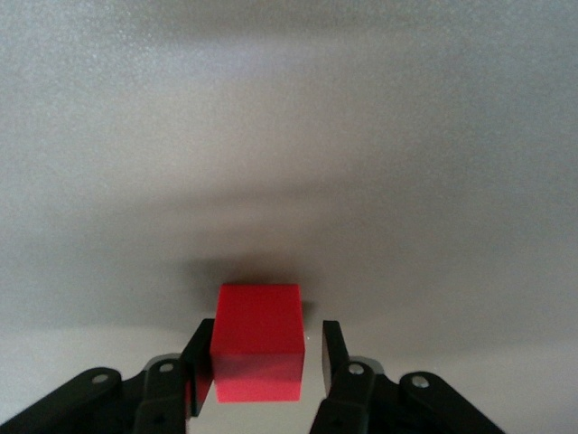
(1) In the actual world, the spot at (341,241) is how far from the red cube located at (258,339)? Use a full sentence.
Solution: The straight-line distance between the spot at (341,241) and the red cube located at (258,339) is 0.049 m.
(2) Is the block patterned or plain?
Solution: Plain, with no visible markings
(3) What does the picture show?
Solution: A red block sits between the two black fingers of a gripper, against a plain greyish surface.
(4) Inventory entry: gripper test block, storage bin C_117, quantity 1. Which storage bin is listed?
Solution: C_117
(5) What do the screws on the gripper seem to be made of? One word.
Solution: Metal
